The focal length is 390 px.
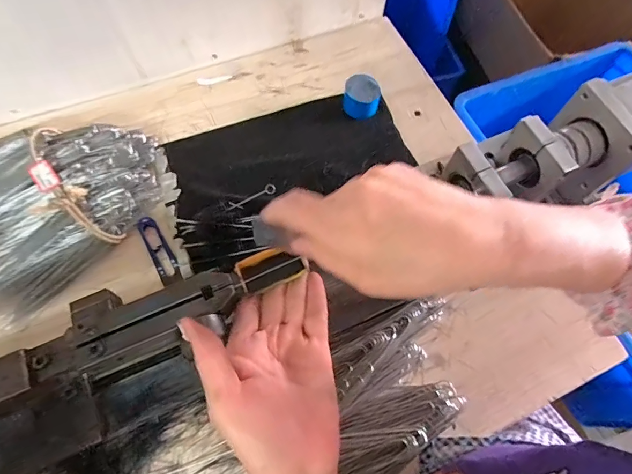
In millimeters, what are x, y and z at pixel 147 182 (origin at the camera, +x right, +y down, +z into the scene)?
(-211, -68, 501)

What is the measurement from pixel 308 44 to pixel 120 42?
26.8cm

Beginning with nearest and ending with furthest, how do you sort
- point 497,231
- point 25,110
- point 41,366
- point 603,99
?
point 497,231 → point 41,366 → point 603,99 → point 25,110

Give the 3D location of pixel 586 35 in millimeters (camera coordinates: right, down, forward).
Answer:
(941, -701, 1330)

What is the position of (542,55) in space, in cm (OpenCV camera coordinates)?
(64.9, -51.9, 110.0)

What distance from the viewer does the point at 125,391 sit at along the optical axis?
38.5 centimetres

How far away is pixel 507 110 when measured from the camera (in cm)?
91.8

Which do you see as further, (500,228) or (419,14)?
(419,14)

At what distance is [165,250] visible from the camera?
47.7 cm

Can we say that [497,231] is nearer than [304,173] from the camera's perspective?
Yes

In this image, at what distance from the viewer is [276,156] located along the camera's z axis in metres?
0.533

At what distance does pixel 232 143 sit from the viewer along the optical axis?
54.1cm

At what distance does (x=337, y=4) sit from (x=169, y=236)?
42.6 centimetres

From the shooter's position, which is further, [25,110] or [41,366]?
[25,110]

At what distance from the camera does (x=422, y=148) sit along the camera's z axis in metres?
0.539

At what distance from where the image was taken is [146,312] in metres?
0.291

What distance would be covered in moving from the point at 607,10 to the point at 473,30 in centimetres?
41.2

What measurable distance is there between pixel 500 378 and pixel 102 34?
628mm

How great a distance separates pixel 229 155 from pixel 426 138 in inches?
10.81

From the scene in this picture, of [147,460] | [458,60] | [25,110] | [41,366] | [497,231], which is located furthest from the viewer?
[458,60]

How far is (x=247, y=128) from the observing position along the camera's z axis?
551 millimetres

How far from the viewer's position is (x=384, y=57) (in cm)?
60.8

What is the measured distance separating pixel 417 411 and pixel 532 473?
0.159 m
